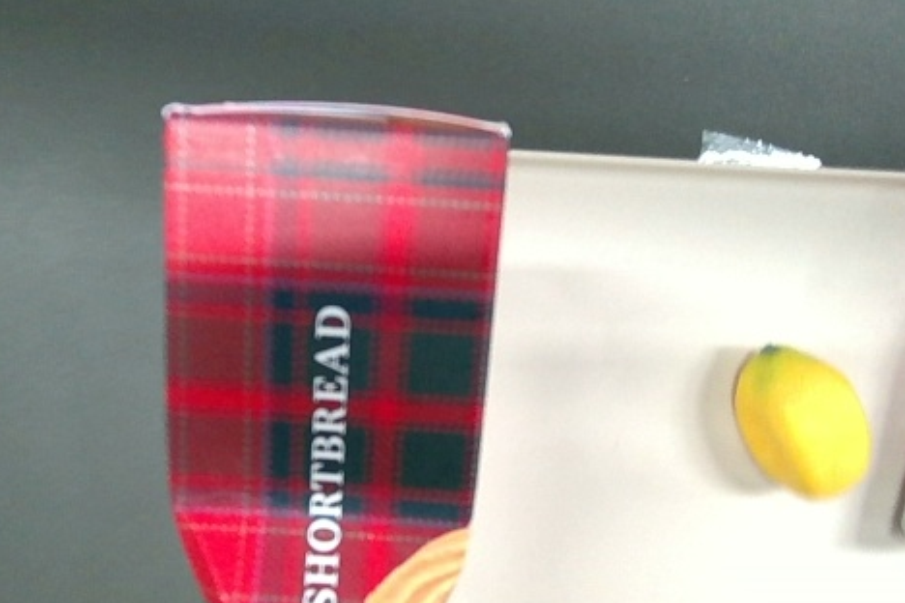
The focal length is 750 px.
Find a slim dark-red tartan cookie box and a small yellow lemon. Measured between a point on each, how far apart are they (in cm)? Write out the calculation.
Slim dark-red tartan cookie box: pixel (329, 470), depth ≈ 9.3 cm
Small yellow lemon: pixel (801, 422), depth ≈ 35.2 cm
Difference across the image ≈ 19.7 cm
Depth difference = 35.2 - 9.3 = 25.9 cm
Distance = √(difference across the image² + depth difference²) = √(19.7² + 25.9²) = 32.5 cm
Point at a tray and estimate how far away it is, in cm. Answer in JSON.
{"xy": [650, 507], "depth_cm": 40.0}
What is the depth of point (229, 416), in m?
0.092
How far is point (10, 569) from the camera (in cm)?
36.3
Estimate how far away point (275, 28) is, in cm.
33.4
